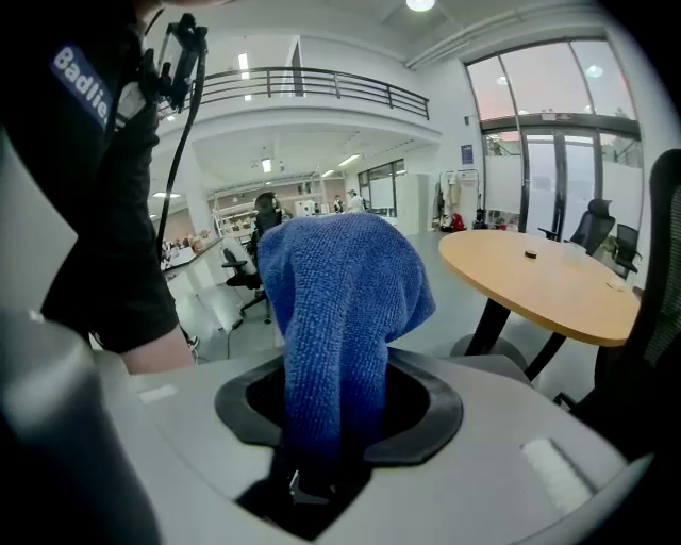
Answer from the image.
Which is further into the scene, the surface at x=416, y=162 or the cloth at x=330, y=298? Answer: The surface at x=416, y=162, it's more distant.
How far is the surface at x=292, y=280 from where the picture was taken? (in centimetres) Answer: Estimated at 7.8 centimetres.
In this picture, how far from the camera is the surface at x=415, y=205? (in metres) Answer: Somewhere near 3.885 metres.
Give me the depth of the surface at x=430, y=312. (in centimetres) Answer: It's about 10.0 centimetres away.
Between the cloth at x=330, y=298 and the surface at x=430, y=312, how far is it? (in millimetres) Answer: roughly 75 millimetres
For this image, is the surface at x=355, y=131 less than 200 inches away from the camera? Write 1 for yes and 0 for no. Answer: 1
